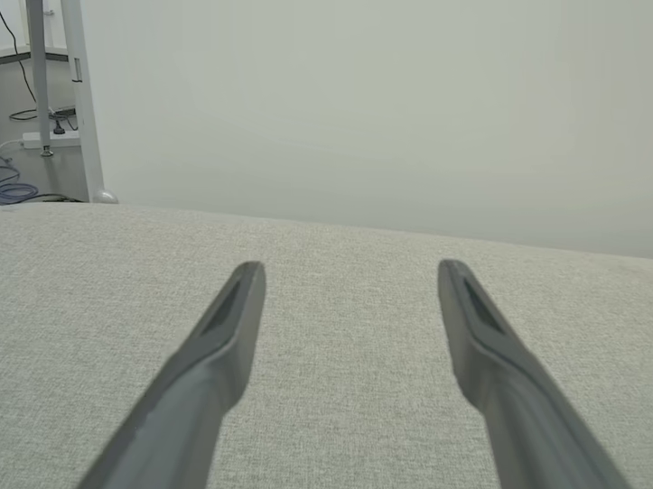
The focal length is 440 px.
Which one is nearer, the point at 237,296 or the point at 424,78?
the point at 237,296

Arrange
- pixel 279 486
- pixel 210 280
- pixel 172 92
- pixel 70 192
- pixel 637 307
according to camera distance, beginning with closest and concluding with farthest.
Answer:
pixel 279 486 → pixel 210 280 → pixel 637 307 → pixel 172 92 → pixel 70 192

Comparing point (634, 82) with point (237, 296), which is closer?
point (237, 296)

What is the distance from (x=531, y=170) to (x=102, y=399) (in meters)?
0.643

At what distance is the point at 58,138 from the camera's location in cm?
160.2

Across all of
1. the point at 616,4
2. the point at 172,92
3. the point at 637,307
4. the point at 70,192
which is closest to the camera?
the point at 637,307

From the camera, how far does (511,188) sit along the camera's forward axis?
68.6cm

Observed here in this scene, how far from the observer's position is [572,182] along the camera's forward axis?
0.672 meters

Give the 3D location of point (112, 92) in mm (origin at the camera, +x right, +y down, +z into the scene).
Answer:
(-325, -233, 670)

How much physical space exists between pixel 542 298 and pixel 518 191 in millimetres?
349

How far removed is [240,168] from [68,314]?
0.442 metres

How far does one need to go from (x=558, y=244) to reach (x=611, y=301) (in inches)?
14.29

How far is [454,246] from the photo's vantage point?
47.7cm

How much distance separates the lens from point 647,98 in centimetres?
60.1

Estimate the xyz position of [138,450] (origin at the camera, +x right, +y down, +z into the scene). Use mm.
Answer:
(-27, 30, 63)

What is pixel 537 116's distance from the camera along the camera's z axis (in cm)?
62.9

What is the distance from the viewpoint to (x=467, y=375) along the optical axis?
0.082 metres

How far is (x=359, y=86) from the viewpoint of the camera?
631 millimetres

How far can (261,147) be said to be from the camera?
2.267 feet

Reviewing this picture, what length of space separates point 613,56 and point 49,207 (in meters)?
0.728

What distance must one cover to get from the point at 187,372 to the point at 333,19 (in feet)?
2.008

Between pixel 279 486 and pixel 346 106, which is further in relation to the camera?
pixel 346 106

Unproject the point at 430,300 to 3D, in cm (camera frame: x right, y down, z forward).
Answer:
(8.6, 4.6, 36.2)
